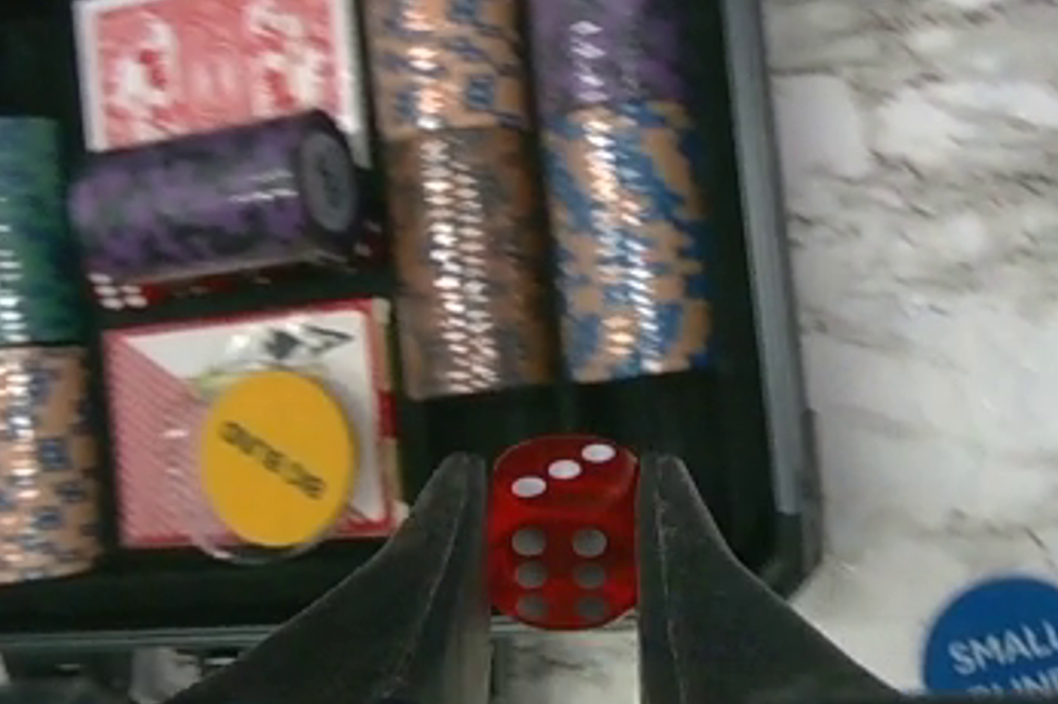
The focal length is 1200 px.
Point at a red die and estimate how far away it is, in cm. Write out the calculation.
Pixel: (565, 489)
Opposite edges: (560, 629), (565, 437)
Apparent size = sqrt((565 - 560)**2 + (629 - 437)**2) = 192 px
Real size ~ 2.2 cm
Depth = focal length * real size / apparent size = 1200 * 2.2 / 192 = 13.8 cm
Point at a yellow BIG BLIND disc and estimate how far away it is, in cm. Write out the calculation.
Pixel: (282, 452)
Opposite edges: (277, 373), (277, 547)
Apparent size = 547 - 373 = 174 px
Real size ~ 4.7 cm
Depth = focal length * real size / apparent size = 1200 * 4.7 / 174 = 32.4 cm
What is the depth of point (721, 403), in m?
0.30
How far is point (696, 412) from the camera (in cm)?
31.1
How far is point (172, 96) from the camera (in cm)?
35.2
